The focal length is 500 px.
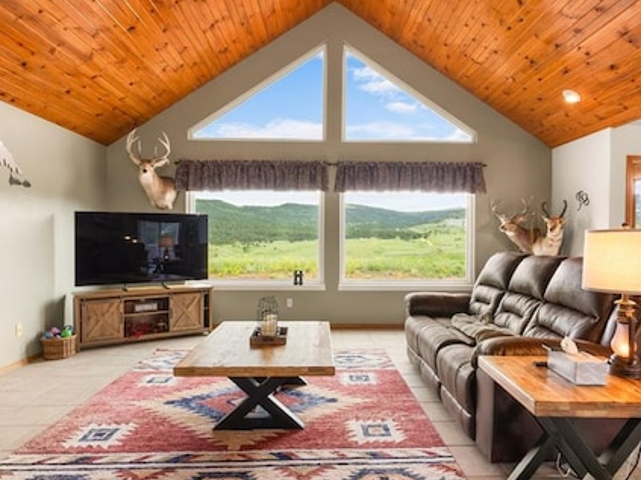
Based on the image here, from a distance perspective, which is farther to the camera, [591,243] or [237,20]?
[237,20]

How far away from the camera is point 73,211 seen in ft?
18.5

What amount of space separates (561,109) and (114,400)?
5126mm

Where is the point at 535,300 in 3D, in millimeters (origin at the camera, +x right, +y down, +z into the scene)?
(1582, 445, 3621)

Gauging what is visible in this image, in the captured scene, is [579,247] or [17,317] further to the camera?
[579,247]

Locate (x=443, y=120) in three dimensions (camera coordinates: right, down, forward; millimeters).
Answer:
(1600, -1555, 6459)

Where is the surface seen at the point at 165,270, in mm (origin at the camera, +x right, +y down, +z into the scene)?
(-1792, 354, 5871)

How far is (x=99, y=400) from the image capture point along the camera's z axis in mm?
3684

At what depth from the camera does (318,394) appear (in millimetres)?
3764

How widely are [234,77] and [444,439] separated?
16.8 feet

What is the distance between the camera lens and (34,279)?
4.89 meters

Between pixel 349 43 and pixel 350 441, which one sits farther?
pixel 349 43

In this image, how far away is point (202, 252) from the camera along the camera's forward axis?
611cm

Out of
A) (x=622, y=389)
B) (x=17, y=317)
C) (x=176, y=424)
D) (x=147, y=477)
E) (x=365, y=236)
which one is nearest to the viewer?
(x=622, y=389)

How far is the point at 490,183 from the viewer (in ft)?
21.1

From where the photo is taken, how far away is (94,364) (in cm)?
475

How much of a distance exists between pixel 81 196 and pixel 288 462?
4375mm

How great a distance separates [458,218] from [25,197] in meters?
4.95

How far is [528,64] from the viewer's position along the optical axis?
4.83 m

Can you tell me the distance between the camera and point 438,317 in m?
4.59

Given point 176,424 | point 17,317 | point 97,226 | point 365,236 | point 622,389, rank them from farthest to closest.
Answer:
point 365,236 → point 97,226 → point 17,317 → point 176,424 → point 622,389

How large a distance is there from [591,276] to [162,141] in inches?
214

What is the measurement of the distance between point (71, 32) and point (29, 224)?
191cm
